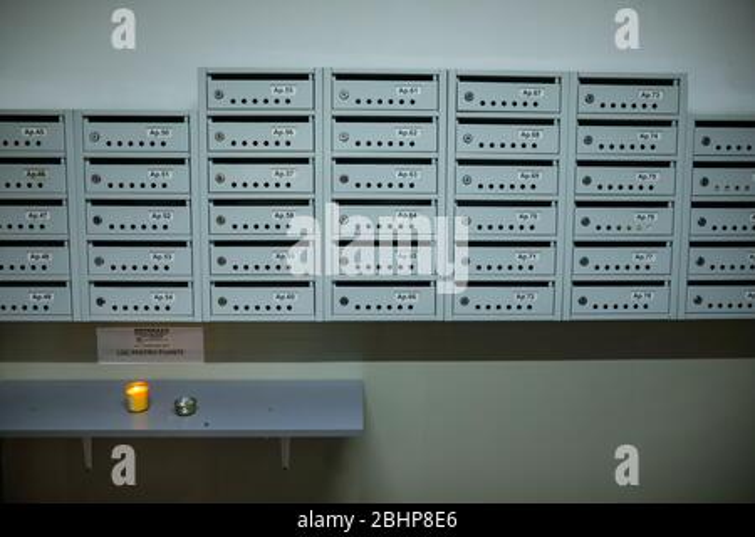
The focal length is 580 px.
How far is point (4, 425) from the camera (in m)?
1.459
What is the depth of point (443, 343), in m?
1.754
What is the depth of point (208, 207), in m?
1.496
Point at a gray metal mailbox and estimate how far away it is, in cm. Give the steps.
Location: (136, 177)
Edges: (84, 175), (190, 177)
Span in pixels = sqrt((190 - 84)^2 + (177 - 175)^2) = 106 px
True span: about 27.0 cm
Distance = focal length * true span / span in pixels = 580 * 27.0 / 106 = 147.7 cm
